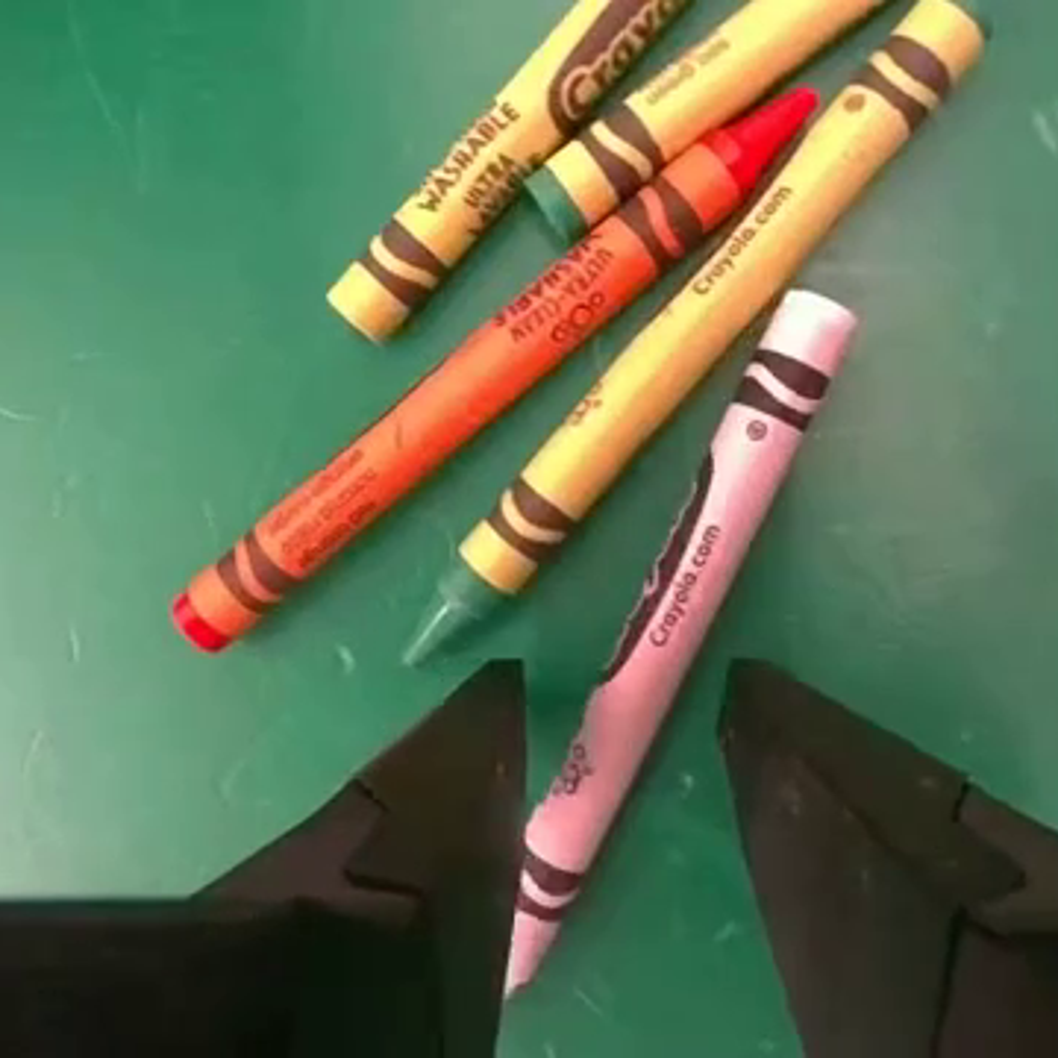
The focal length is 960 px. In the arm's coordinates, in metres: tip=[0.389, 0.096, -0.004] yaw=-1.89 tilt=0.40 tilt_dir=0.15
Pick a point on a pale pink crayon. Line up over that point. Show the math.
Pale pink crayon: at (662, 618)
Going straight down, the gripper lands at: (634, 703)
Error right in the picture: about 0.004 m
Error up in the picture: about 0.011 m
Picture right, in the arm's axes = (cos(yaw), sin(yaw)) = (cos(-1.89), sin(-1.89)) = (-0.314, -0.949)
Picture up, in the arm's axes = (-sin(yaw), cos(yaw)) = (0.949, -0.314)
Move = error right * picture right + error up * picture up = 0.004 * (-0.314, -0.949) + 0.011 * (0.949, -0.314) = (0.009, -0.007) m
New position = tip + move = (0.389, 0.096) + (0.009, -0.007) = (0.398, 0.089) m
Distance to move = sqrt(0.009^2 + (-0.007)^2) = 0.011 m
Lined up before moving (within 0.02 m)? 0.011 < 0.02, so yes
